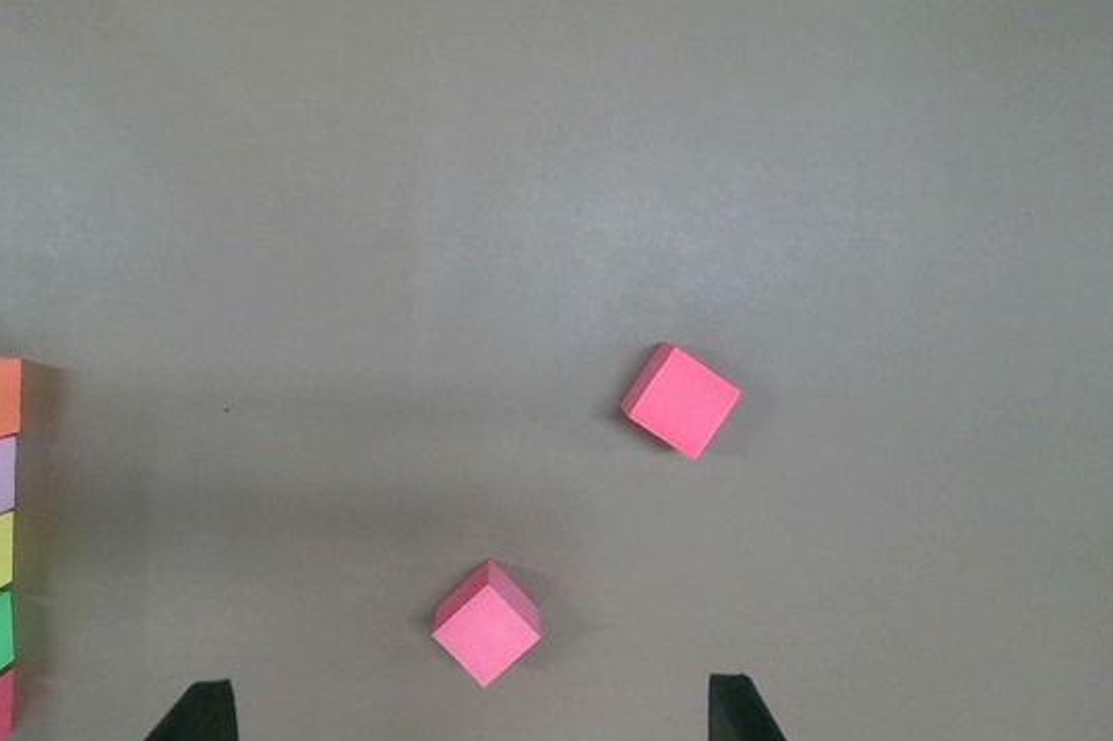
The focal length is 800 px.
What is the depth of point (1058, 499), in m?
0.653
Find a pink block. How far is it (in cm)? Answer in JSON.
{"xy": [487, 624], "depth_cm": 60.1}
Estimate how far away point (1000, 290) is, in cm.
63.3
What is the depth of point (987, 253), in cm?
63.0
